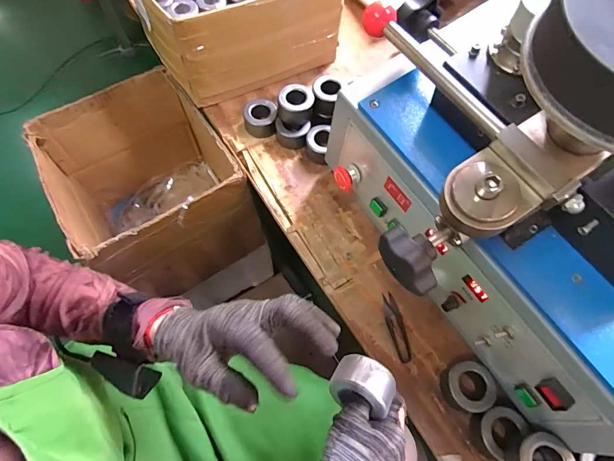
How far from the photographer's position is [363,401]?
37.2 centimetres

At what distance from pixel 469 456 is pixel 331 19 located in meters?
0.707

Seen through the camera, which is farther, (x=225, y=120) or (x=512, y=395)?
(x=225, y=120)

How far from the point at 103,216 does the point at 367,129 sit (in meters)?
0.721

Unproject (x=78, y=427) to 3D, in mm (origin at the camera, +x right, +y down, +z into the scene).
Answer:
(-180, 155, 290)

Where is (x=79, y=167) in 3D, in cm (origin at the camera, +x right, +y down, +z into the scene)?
(-48.3, -13.5, 78.1)

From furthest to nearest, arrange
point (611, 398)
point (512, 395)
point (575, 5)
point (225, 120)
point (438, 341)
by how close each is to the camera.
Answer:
point (225, 120) → point (438, 341) → point (512, 395) → point (611, 398) → point (575, 5)

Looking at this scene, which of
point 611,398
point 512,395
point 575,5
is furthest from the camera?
point 512,395

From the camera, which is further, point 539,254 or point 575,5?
point 539,254

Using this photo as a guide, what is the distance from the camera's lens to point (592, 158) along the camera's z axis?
28.6cm

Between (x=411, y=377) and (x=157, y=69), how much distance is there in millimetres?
713

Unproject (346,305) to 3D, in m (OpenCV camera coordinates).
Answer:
(0.058, 0.110, 0.544)

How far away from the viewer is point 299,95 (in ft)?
2.067

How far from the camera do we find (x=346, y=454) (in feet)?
1.110

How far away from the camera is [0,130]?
1484 millimetres

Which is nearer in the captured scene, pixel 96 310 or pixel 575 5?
pixel 575 5

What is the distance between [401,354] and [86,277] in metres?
0.404

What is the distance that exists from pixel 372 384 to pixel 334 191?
0.339m

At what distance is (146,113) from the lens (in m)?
0.774

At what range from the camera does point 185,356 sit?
11.84 inches

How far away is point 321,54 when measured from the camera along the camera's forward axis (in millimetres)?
714

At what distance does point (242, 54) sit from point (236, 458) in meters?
0.596

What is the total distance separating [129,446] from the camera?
16.22 inches
